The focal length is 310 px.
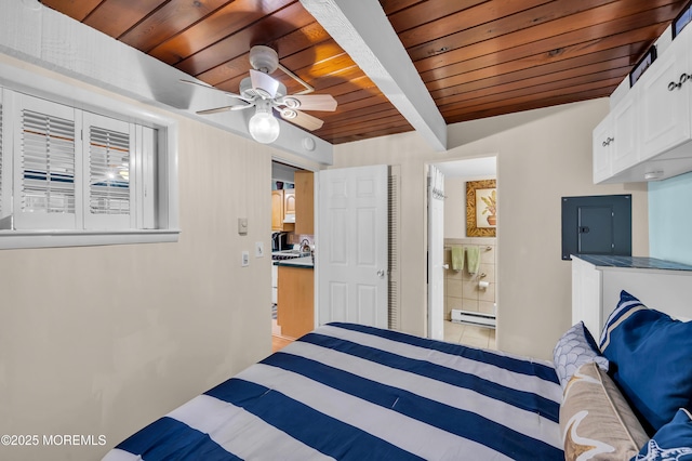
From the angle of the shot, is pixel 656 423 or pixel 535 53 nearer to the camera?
pixel 656 423

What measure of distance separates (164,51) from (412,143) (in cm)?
213

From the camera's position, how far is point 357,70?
182 centimetres

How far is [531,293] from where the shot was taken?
2498mm

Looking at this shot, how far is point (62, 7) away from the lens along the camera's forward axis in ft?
4.32

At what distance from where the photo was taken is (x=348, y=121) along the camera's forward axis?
272 centimetres

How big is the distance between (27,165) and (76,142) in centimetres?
24

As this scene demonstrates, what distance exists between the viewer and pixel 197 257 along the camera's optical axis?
210 cm

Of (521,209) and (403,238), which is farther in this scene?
(403,238)

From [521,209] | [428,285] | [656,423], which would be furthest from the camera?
[428,285]

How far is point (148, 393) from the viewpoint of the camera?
182cm

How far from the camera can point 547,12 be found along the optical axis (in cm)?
134

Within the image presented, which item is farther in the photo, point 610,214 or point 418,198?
point 418,198

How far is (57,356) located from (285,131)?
7.02ft

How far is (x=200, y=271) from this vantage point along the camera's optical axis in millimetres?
2117

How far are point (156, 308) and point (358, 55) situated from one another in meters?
1.78

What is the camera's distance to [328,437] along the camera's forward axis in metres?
0.99

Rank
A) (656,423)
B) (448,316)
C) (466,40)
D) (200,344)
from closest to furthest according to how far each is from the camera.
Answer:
(656,423)
(466,40)
(200,344)
(448,316)

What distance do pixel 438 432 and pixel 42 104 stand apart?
218 cm

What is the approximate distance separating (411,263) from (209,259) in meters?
1.82

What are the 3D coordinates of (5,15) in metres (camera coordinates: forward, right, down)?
(1.22, -1.35, -0.85)

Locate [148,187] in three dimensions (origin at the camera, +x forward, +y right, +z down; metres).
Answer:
(1.91, -1.22, -0.26)

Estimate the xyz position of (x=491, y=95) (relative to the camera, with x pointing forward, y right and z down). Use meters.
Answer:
(2.21, 1.04, -0.97)
